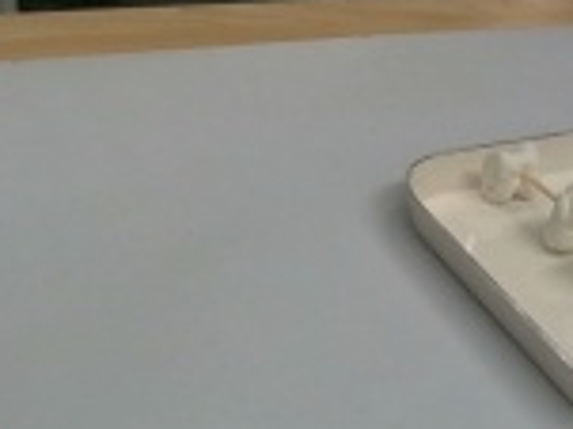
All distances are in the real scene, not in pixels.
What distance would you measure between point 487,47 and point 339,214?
8.27 inches

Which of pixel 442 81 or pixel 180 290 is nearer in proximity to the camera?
pixel 180 290

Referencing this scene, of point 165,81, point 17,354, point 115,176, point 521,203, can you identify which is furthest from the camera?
point 165,81

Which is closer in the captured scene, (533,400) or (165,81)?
(533,400)

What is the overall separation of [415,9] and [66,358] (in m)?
0.403

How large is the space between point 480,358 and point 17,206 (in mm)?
179

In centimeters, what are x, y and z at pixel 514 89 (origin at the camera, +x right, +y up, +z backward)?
(12.5, 6.9, -45.6)

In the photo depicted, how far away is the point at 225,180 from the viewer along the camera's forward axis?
345 millimetres

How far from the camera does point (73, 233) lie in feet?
0.994

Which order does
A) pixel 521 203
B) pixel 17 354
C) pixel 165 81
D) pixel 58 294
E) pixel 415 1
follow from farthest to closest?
pixel 415 1 → pixel 165 81 → pixel 521 203 → pixel 58 294 → pixel 17 354

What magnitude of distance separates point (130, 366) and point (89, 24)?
288 mm

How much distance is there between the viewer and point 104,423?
237mm

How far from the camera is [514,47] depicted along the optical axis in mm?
501

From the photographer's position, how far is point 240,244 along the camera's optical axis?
0.313 m

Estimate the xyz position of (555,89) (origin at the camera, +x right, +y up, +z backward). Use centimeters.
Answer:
(15.1, 7.0, -46.4)

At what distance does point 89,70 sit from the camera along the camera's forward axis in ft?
1.319

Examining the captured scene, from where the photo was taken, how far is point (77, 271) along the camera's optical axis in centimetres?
28.7

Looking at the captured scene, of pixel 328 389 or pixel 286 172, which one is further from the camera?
pixel 286 172

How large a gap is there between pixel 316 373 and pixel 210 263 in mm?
62

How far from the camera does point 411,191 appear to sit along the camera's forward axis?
32.6cm

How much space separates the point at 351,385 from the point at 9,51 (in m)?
0.288

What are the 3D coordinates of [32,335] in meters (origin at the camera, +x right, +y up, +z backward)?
(-0.081, -0.039, -0.260)

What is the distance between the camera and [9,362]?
250mm
